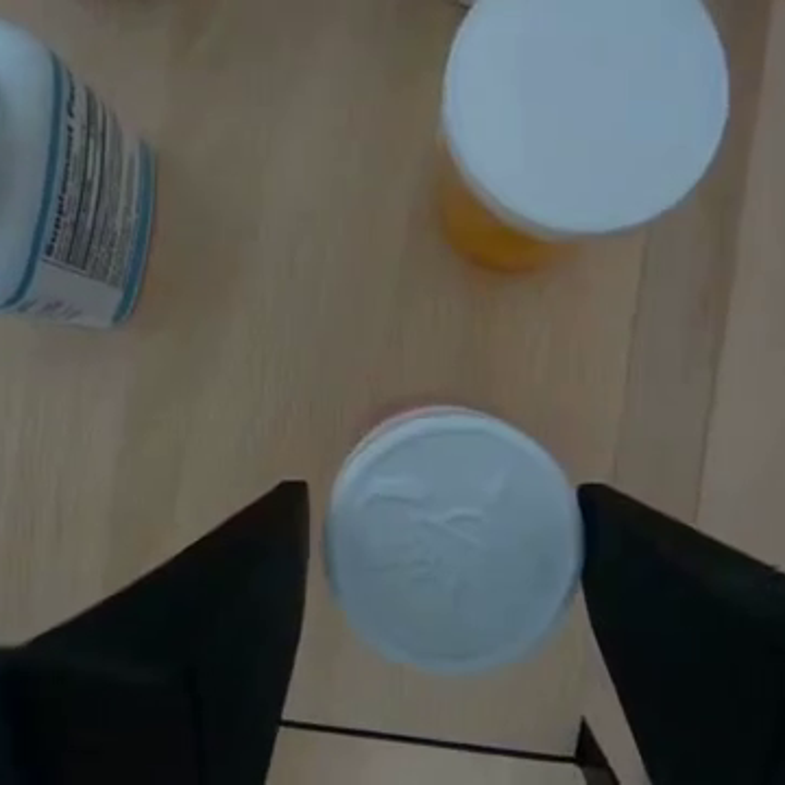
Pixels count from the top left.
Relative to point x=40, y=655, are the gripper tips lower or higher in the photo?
higher

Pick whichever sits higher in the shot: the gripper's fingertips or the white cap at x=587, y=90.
the white cap at x=587, y=90

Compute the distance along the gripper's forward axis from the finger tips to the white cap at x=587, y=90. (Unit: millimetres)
23 millimetres

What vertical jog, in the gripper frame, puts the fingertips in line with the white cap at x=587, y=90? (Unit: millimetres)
up 63 millimetres

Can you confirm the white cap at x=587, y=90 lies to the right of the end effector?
yes

